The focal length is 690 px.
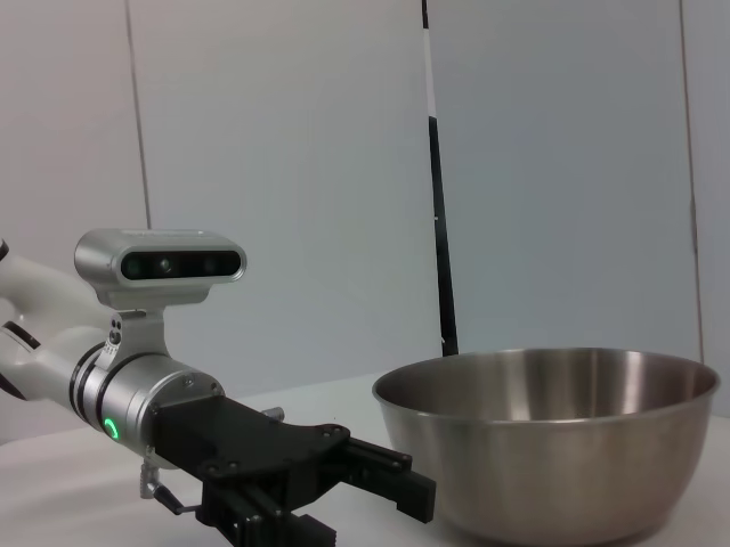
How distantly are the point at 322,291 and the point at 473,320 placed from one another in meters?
0.218

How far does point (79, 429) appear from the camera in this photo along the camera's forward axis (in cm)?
79.2

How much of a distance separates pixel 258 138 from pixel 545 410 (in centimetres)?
53.2

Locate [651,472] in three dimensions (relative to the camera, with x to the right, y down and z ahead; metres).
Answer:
(0.147, 0.104, 0.367)

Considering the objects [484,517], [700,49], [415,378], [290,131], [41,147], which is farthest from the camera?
[290,131]

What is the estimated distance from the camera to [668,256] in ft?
2.193

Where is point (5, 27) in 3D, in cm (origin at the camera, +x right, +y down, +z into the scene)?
(-39.4, -26.5, 74.5)

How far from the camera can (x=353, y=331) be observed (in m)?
0.951

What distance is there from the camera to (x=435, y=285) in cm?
101.0

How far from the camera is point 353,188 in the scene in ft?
3.087

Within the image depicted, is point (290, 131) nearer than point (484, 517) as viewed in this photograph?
No

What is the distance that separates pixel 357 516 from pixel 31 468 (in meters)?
0.352

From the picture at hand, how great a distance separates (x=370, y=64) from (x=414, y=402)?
1.912ft

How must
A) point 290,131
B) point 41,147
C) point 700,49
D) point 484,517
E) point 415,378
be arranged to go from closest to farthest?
point 484,517
point 415,378
point 700,49
point 41,147
point 290,131

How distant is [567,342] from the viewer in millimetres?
807

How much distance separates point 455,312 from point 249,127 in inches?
15.32

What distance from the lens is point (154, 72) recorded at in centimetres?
81.5

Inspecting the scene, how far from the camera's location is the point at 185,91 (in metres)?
0.833

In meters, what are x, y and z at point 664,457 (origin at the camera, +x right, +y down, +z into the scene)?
(0.154, 0.096, 0.367)

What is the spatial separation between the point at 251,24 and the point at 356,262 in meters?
0.333

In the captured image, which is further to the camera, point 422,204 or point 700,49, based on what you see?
point 422,204

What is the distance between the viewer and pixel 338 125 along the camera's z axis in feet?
3.041
